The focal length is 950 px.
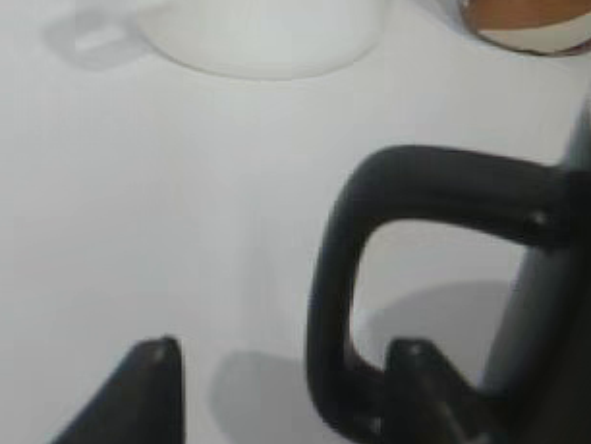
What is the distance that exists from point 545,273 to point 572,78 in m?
0.21

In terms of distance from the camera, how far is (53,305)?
0.689 ft

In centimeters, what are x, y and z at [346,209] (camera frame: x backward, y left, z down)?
(-14.0, -0.8, -0.2)

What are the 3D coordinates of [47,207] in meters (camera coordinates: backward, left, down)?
(-0.239, 0.063, -0.004)

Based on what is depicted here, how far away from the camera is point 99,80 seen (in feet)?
0.97

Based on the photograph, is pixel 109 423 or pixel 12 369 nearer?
pixel 109 423

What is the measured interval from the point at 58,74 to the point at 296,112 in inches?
3.02

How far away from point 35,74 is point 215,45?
0.06 m

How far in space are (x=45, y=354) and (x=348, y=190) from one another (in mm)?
88

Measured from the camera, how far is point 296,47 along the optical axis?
0.975 ft

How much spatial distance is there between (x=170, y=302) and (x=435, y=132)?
0.11 metres

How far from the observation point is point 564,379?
0.400 ft

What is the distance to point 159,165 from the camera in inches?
10.18

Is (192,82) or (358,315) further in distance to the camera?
(192,82)

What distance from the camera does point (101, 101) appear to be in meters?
0.28

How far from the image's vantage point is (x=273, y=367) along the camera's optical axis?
0.20 meters

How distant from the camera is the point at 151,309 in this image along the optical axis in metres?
0.21

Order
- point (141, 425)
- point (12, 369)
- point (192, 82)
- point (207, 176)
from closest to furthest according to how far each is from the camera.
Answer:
point (141, 425) < point (12, 369) < point (207, 176) < point (192, 82)

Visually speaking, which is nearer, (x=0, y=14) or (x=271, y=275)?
(x=271, y=275)

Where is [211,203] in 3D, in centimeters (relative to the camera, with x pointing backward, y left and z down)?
(-24.5, 2.2, -0.5)

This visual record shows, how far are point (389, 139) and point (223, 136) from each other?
0.159 ft

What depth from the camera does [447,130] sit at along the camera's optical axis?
0.935ft

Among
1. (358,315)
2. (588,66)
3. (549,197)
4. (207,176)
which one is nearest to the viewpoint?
(549,197)
